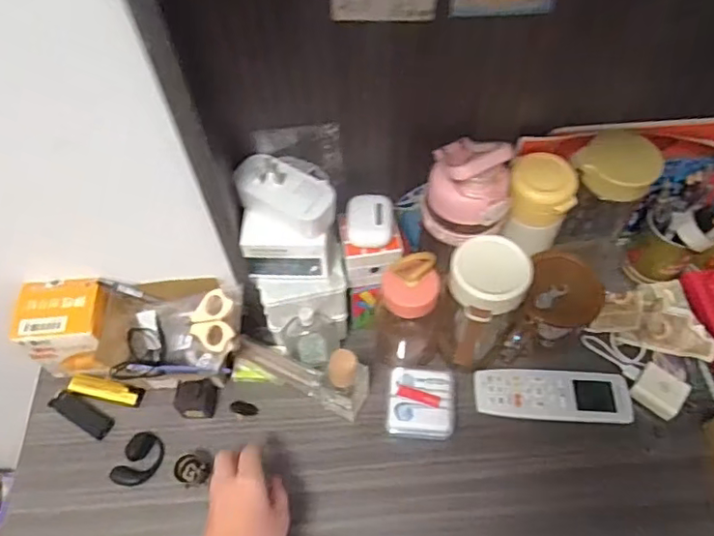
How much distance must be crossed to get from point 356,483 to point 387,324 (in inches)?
7.03

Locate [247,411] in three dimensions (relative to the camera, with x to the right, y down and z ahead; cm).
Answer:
(-11.8, 15.5, 61.3)

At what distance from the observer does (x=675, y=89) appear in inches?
19.89

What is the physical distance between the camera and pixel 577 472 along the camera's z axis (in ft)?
1.909

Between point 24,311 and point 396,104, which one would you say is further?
point 24,311

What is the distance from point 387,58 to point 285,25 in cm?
8.4

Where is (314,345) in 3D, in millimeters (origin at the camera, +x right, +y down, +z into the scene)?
(-44, 80, 585)

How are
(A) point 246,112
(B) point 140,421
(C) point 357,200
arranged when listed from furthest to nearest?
(B) point 140,421, (C) point 357,200, (A) point 246,112

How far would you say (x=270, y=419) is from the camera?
61.2cm

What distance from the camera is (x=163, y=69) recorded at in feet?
1.194

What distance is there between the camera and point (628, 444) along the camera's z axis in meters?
0.590

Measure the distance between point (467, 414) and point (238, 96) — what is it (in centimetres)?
38.7

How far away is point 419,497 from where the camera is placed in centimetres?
56.7

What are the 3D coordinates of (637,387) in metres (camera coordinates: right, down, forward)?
(0.295, 0.126, 0.597)

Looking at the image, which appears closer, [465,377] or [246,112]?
[246,112]

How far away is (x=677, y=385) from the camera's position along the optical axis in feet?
1.939

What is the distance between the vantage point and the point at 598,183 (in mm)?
521

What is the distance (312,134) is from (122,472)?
388 millimetres

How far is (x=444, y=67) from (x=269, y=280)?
25.9 centimetres

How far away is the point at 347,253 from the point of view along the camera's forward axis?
1.813 feet

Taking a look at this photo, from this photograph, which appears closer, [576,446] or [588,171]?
[588,171]

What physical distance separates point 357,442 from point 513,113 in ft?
1.172

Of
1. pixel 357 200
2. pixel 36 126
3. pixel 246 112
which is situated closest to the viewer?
pixel 246 112
